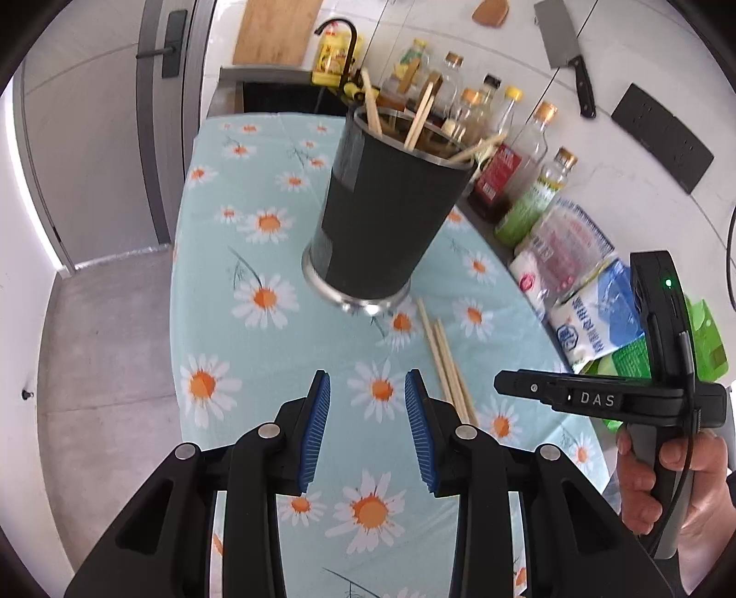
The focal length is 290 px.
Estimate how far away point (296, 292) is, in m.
0.264
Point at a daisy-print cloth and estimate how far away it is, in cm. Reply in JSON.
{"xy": [251, 330], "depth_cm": 22.8}
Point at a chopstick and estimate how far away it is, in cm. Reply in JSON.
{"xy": [466, 152], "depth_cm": 18.6}
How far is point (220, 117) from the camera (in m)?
0.442
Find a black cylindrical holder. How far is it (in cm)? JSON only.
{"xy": [389, 198], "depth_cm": 18.1}
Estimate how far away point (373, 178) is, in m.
0.174
